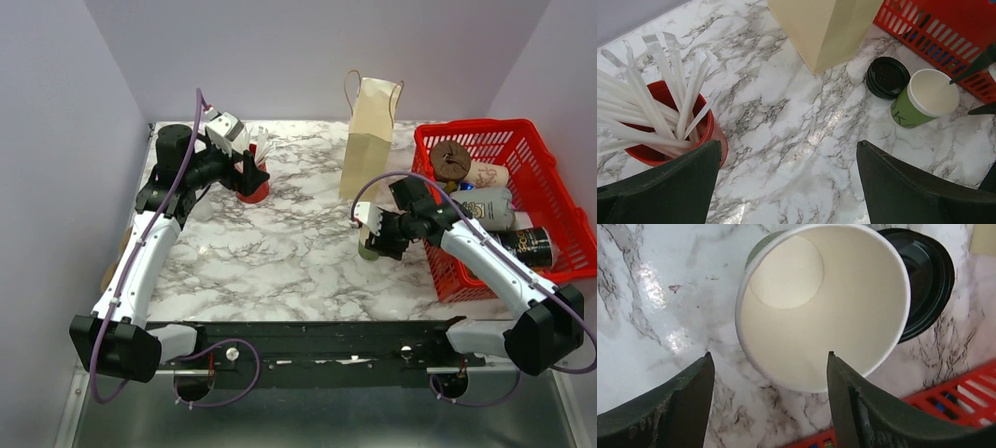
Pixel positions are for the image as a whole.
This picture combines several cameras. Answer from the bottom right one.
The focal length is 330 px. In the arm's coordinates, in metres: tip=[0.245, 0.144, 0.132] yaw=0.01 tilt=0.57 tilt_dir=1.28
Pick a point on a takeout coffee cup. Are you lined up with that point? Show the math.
Takeout coffee cup: pixel (821, 304)
Where the gripper would land: (763, 348)
Error right in the image ≈ 0.057 m
Error up in the image ≈ -0.003 m
Image right, in the arm's axes = (cos(yaw), sin(yaw)) = (cos(0.01), sin(0.01)) = (1.000, 0.010)
Image up, in the arm's axes = (-sin(yaw), cos(yaw)) = (-0.010, 1.000)
Move = error right · image right + error up · image up = 0.057 · (1.000, 0.010) + (-0.003) · (-0.010, 1.000) = (0.057, -0.002) m
Target = tip + move = (0.245, 0.144) + (0.057, -0.002) = (0.302, 0.142) m
Distance to move = √(0.057² + (-0.002)²) = 0.057 m
Lined up (within 0.02 m)? 0.057 ≥ 0.02, so no
